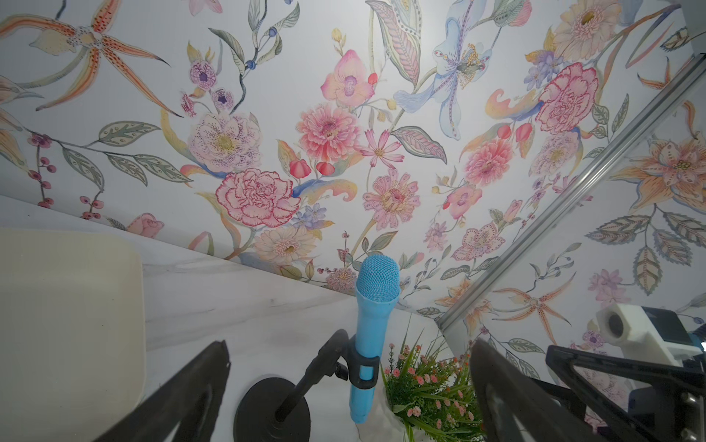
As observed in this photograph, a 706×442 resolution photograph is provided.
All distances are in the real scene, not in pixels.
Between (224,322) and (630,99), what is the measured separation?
1.059 m

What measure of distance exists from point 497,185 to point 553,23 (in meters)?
0.329

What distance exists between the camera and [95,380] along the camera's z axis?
0.287m

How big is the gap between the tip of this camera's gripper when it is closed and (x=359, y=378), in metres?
0.230

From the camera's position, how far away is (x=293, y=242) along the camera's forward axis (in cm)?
58.3

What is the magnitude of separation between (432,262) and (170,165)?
678 mm

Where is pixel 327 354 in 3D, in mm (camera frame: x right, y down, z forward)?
(-26, 152, 289)

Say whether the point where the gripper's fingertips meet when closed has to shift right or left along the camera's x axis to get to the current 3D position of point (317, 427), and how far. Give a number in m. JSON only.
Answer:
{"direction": "left", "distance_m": 0.050}

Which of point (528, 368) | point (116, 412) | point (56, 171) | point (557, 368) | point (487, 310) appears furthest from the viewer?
point (487, 310)

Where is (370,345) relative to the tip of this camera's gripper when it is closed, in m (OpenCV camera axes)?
(0.022, 0.083, 0.177)

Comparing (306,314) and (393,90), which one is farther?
(306,314)

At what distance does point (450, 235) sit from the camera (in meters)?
0.707

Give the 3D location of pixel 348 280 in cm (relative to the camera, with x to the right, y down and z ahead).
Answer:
(-0.4, 16.8, 68.8)

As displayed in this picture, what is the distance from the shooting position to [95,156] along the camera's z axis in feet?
1.328

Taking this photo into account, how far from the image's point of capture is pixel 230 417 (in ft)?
1.103

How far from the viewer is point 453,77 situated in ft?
1.605

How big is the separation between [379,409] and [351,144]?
438mm

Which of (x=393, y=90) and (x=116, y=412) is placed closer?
(x=116, y=412)

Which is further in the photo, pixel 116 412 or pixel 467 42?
pixel 467 42

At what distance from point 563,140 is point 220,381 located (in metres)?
0.847

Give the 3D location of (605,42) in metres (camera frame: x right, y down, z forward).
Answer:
(0.556, -0.352, 0.537)

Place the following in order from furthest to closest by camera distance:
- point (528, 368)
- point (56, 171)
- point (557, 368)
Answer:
point (528, 368), point (56, 171), point (557, 368)

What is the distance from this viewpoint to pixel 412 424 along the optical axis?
1.139 ft

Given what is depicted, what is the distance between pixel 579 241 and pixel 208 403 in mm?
915

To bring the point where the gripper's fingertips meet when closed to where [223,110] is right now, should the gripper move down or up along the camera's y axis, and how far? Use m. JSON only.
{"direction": "up", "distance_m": 0.216}

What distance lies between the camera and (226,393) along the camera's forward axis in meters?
0.355

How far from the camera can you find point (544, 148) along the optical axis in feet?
2.088
